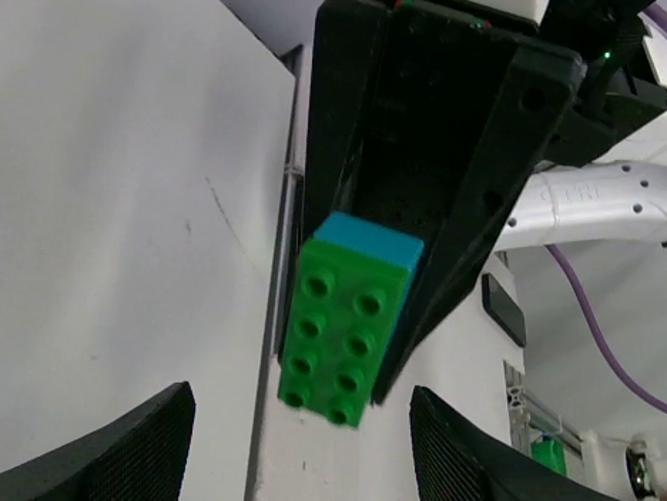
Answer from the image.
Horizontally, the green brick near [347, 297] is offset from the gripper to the right.
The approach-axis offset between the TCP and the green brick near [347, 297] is 1.2 inches.
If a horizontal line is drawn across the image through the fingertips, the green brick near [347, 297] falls above it.
